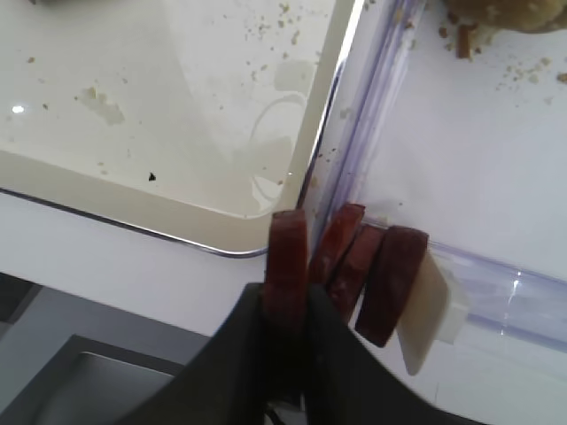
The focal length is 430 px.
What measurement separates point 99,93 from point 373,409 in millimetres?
192

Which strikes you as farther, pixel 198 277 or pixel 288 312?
pixel 198 277

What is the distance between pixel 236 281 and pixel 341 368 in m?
0.155

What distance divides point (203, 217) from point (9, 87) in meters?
0.112

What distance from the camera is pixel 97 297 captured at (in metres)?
0.238

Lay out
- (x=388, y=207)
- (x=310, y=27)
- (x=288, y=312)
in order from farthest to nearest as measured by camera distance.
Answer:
(x=388, y=207) → (x=310, y=27) → (x=288, y=312)

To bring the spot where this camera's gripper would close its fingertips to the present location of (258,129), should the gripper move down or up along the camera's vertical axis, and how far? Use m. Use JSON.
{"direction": "up", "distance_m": 0.066}

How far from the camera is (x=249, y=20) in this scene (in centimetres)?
19.0

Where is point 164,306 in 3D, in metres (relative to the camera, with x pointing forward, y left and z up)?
(0.236, 0.066, -0.059)

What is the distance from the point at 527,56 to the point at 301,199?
11.3 centimetres

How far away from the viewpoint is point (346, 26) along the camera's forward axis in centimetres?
18.5

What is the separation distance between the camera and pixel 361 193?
0.682ft

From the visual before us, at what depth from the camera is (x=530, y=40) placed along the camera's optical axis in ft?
0.601

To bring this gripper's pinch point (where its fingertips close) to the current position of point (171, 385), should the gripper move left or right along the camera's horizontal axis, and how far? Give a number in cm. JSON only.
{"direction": "left", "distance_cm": 1.9}

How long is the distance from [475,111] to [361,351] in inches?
5.77

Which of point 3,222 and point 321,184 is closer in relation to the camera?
point 321,184

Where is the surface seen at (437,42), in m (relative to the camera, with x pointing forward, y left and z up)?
(0.187, -0.065, 0.067)

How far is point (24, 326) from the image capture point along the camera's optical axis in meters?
0.470

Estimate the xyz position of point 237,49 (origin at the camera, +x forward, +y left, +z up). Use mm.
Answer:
(194, 21, 67)

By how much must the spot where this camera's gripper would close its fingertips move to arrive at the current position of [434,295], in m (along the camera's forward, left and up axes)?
(0.039, -0.054, -0.002)

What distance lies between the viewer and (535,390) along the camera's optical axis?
0.226 metres

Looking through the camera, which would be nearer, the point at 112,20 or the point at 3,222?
the point at 112,20

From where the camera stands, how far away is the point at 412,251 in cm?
15.7

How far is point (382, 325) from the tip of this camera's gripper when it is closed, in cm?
5.1

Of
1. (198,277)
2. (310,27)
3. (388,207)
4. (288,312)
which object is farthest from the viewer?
(198,277)

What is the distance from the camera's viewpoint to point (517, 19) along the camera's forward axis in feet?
0.384

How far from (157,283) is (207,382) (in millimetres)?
170
